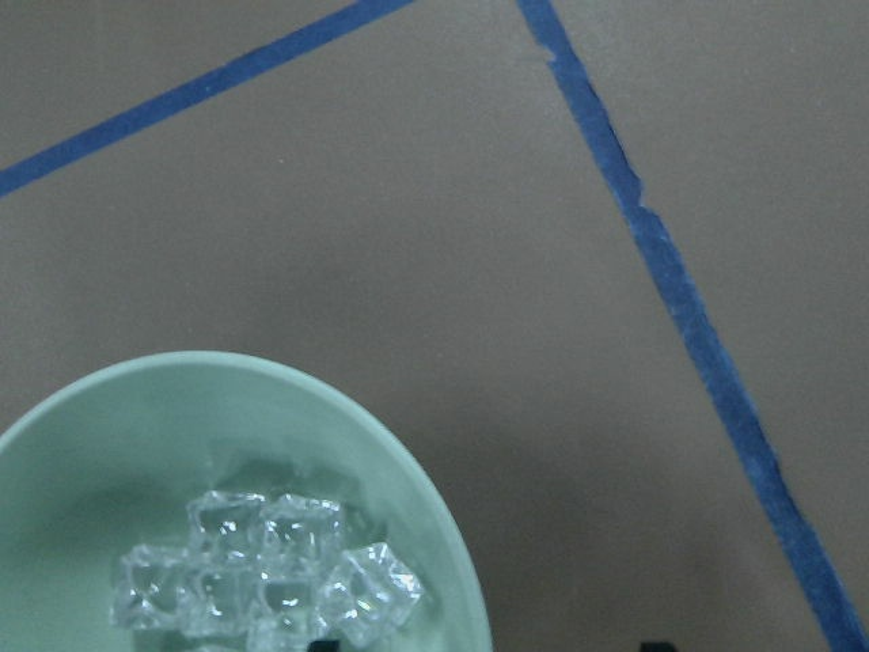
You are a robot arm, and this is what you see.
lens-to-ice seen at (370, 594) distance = 17 centimetres
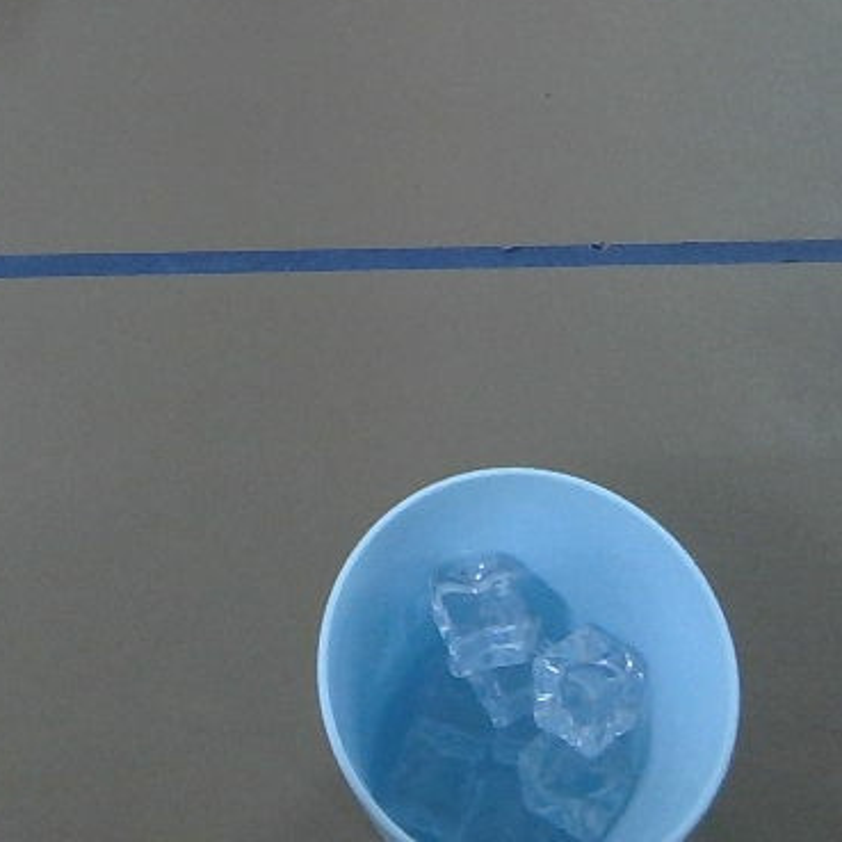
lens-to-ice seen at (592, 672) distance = 23 centimetres
